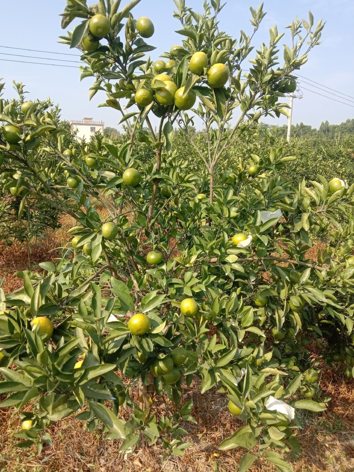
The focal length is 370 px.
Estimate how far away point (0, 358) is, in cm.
95.7
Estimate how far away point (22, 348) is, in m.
0.950
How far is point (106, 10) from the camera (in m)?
1.071
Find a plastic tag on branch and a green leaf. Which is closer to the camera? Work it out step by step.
Plastic tag on branch: at (280, 407), depth ≈ 105.8 cm
Green leaf: at (240, 439), depth ≈ 93.8 cm
Comparison: 93.8 < 105.8
Answer: green leaf
